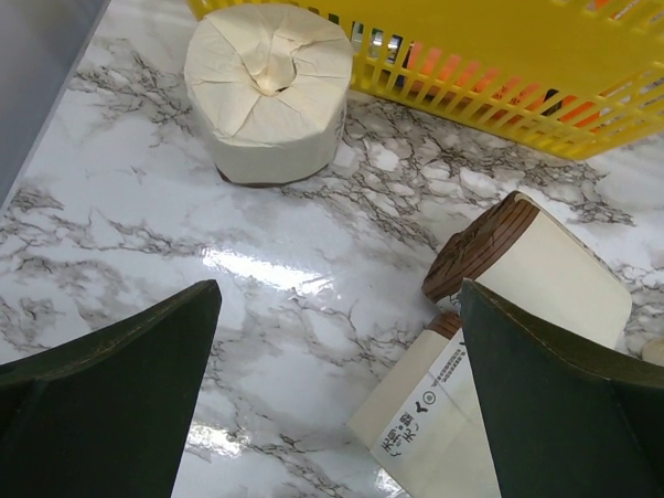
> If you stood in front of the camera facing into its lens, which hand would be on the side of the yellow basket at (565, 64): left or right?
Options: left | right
left
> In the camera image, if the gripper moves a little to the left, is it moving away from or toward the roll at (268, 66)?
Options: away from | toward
toward
